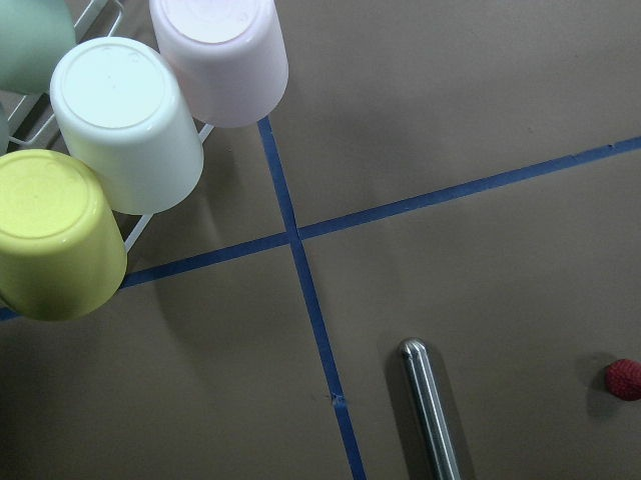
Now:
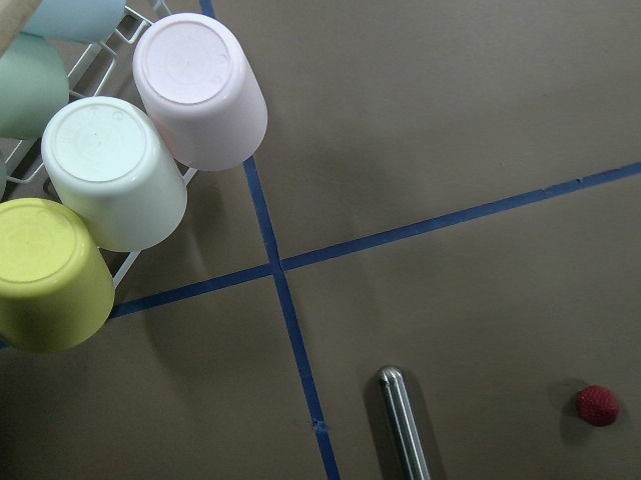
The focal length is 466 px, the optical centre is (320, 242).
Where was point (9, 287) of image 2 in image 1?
[16, 243]
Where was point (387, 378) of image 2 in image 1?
[409, 351]
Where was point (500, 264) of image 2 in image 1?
[527, 233]
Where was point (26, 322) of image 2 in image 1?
[34, 284]
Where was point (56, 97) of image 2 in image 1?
[64, 43]
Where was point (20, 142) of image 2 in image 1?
[23, 98]
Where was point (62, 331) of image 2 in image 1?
[73, 295]
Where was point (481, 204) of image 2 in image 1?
[508, 170]
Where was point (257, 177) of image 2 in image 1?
[273, 140]
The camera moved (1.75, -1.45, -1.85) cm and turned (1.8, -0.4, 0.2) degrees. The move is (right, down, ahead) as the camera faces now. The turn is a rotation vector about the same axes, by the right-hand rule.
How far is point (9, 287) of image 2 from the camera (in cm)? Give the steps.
Match in image 1: (16, 243)
Lens distortion: small
Without the rotation = (16, 243) rotated by (-1.8, 0.4, -0.2) degrees = (20, 259)
Parallax in y = 259 - 287 = -28 px
Pixels from centre = 259 - 242 = 17 px
Depth = (focal length * move down - pixels from centre * move ahead) / parallax = (466 * (-1.45) - 17 * (-1.85)) / (-28) = (-675.7 - (-31.45)) / (-28) = -644.25 / (-28) = 23.0 cm
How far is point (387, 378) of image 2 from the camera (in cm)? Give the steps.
Match in image 1: (409, 351)
Lens distortion: small
Without the rotation = (409, 351) rotated by (-1.8, 0.4, -0.2) degrees = (414, 366)
Parallax in x = 414 - 387 = 27 px
Pixels from centre = 414 - 320 = 94 px
Depth = (focal length * move right - pixels from centre * move ahead) / parallax = (466 * 1.75 - 94 * (-1.85)) / 27 = (815.5 - (-173.9)) / 27 = 989.4 / 27 = 36.6 cm
